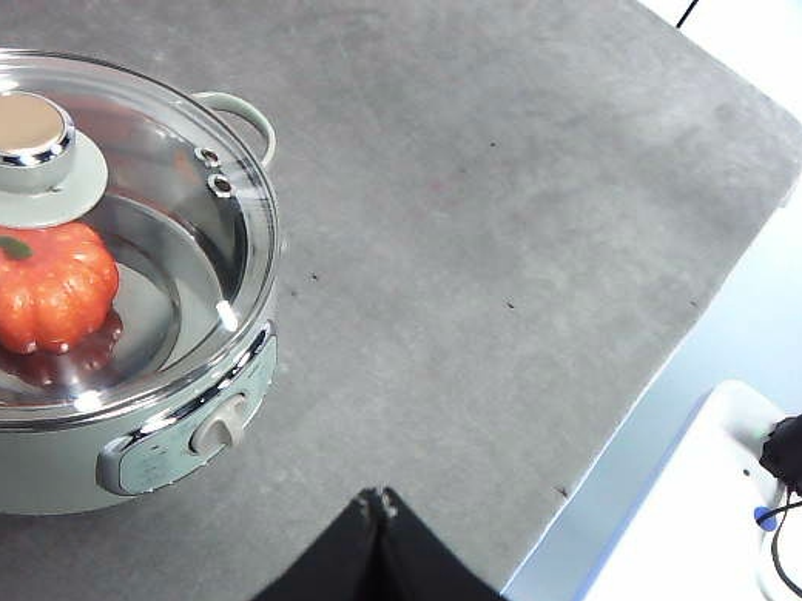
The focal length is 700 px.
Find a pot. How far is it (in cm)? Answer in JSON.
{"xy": [181, 449], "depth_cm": 37.1}
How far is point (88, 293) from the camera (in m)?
0.379
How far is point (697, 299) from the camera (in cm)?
63.3
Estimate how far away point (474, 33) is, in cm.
75.3
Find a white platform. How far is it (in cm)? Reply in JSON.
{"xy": [691, 570], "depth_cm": 49.2}
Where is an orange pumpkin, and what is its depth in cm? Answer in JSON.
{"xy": [36, 284], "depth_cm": 36.2}
